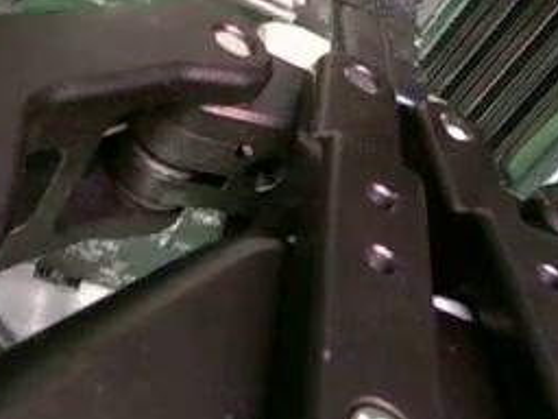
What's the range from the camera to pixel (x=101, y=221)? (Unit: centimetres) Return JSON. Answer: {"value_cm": 10.6}
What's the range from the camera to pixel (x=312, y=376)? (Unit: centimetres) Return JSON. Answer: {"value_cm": 6.8}
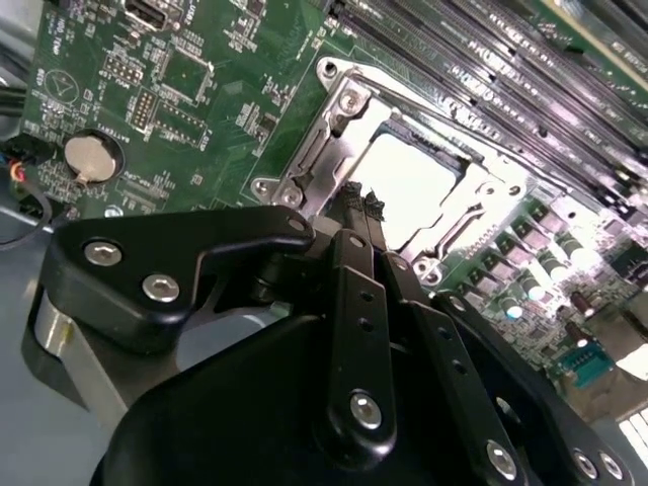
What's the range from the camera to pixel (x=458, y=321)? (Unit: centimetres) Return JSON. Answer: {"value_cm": 10.9}
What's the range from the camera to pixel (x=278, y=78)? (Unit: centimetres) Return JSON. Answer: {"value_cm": 15.0}
